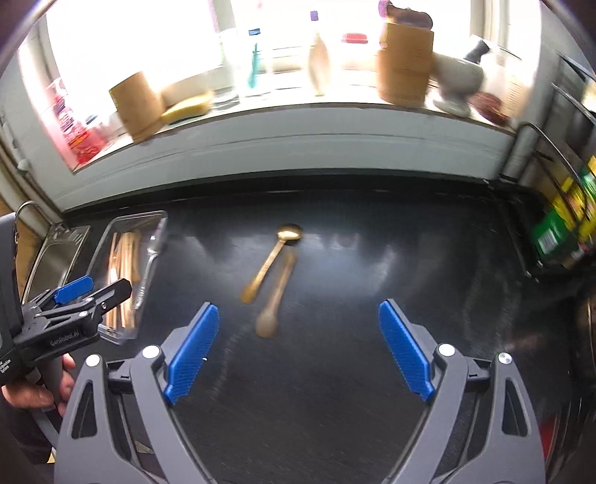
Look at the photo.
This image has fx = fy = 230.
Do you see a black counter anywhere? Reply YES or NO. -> YES
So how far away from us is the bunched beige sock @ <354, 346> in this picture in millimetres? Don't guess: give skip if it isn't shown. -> skip
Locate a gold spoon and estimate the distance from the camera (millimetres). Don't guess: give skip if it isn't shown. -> <272, 261>, 362 millimeters
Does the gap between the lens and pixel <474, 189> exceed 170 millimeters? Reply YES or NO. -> YES
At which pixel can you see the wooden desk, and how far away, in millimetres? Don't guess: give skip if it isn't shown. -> skip
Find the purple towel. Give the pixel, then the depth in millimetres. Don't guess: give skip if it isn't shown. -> skip
